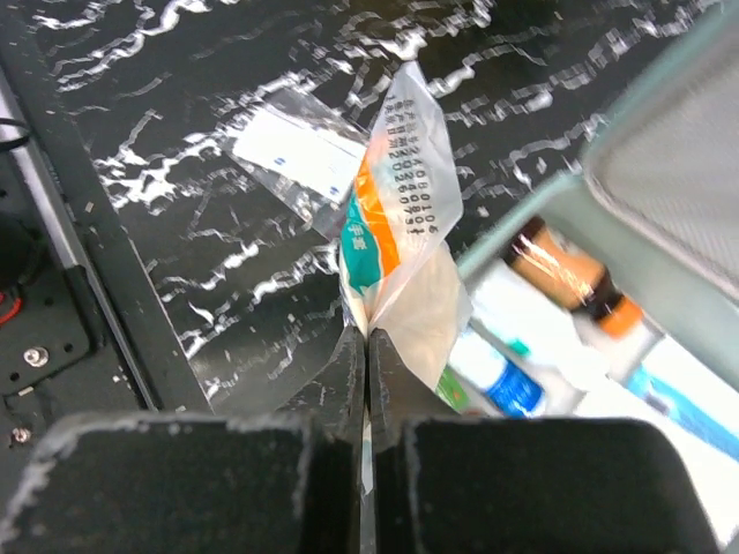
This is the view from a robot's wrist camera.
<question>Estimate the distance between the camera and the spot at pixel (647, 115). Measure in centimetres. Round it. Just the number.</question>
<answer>21</answer>
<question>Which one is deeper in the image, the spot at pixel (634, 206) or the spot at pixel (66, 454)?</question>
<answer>spot at pixel (634, 206)</answer>
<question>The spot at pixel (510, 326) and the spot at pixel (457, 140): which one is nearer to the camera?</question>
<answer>spot at pixel (510, 326)</answer>
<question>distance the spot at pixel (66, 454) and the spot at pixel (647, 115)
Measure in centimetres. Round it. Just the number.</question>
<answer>25</answer>
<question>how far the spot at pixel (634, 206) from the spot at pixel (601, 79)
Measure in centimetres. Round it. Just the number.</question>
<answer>20</answer>
